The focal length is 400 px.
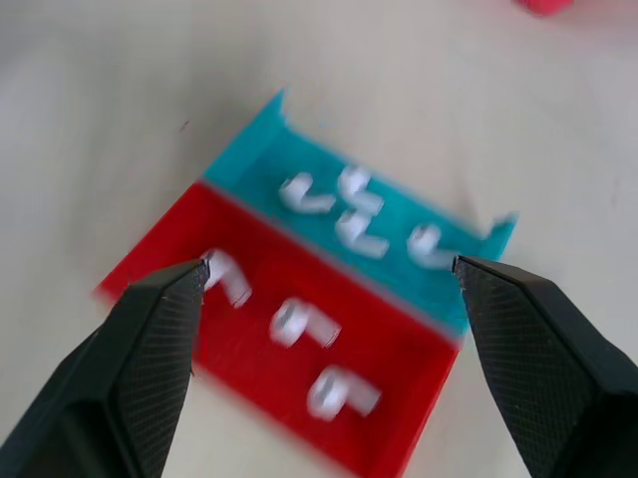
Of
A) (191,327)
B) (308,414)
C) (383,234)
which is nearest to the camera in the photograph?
(191,327)

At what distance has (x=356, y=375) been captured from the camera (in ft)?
0.609

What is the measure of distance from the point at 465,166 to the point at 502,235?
0.062m

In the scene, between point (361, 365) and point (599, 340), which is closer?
point (599, 340)

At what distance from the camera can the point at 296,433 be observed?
0.175 m

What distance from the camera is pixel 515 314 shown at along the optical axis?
75 mm

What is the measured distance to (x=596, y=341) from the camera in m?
0.062

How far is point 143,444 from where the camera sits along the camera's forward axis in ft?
0.207

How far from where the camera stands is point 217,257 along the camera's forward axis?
0.665 feet

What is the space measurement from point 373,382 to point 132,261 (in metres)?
0.127

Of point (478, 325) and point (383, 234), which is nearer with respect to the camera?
point (478, 325)

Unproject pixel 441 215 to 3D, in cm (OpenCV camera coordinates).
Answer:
(7.5, -1.4, 23.4)

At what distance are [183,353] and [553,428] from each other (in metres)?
0.070

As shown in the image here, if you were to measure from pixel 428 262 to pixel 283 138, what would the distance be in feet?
0.380

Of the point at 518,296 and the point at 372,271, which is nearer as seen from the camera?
the point at 518,296

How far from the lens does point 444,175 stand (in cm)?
24.9

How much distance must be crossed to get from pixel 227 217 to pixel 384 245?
87 millimetres

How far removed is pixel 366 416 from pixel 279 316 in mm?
61

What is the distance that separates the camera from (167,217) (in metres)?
0.192

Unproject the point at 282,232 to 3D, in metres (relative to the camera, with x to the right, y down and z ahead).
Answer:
(-0.016, -0.003, 0.204)

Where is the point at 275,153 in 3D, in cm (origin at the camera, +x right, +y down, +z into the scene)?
(-2.4, -5.2, 24.2)

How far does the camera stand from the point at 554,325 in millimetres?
65

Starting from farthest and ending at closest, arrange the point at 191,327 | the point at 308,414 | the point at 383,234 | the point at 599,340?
the point at 383,234
the point at 308,414
the point at 191,327
the point at 599,340
